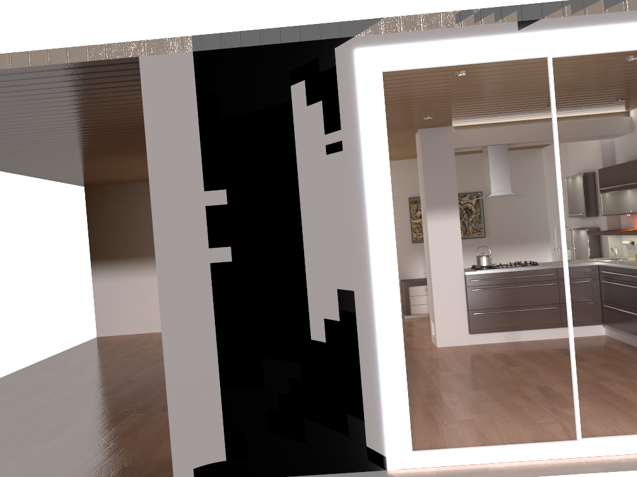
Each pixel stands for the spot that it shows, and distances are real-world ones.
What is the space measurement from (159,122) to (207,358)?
1.51 metres

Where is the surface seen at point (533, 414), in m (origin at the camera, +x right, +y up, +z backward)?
(1.64, -1.34, -4.24)

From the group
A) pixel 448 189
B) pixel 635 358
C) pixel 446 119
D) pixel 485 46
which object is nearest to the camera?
pixel 485 46

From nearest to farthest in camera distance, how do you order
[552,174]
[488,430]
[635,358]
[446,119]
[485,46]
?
[485,46], [488,430], [635,358], [446,119], [552,174]

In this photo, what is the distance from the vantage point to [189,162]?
3.50 m

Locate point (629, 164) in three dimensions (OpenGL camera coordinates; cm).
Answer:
(351, 83, -631)

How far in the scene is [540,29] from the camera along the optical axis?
342 cm

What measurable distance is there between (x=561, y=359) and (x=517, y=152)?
16.0ft

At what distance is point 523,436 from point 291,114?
8.77 feet

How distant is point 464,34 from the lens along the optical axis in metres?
3.43

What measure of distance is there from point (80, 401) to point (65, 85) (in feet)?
10.9

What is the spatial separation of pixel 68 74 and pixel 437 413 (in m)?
3.69

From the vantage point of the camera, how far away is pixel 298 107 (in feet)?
11.4

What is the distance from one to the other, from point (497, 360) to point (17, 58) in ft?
17.0

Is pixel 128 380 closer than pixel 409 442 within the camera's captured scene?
No

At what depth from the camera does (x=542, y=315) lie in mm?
6757

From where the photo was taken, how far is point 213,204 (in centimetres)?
350

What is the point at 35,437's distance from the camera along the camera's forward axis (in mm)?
4664

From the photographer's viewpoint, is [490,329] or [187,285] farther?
[490,329]

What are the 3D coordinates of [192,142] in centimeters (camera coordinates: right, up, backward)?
(-79, 60, -350)

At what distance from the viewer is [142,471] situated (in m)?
3.77

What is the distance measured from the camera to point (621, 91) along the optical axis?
18.6 ft

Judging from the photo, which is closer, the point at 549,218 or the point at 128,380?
the point at 128,380
